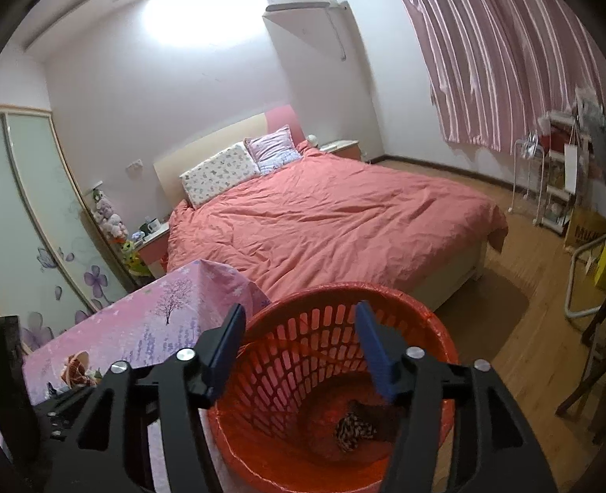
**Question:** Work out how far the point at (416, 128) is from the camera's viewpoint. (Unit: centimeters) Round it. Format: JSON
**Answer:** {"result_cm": 220}

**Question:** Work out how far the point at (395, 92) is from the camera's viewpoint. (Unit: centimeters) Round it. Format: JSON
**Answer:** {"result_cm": 215}

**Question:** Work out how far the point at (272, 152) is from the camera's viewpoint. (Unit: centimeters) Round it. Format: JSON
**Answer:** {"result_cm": 209}

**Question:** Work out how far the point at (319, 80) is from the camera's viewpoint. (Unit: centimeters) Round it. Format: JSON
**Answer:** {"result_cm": 219}

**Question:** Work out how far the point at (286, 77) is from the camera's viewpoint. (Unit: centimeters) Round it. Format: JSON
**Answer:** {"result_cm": 205}

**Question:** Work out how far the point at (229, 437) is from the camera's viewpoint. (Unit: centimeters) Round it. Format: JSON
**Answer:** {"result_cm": 18}

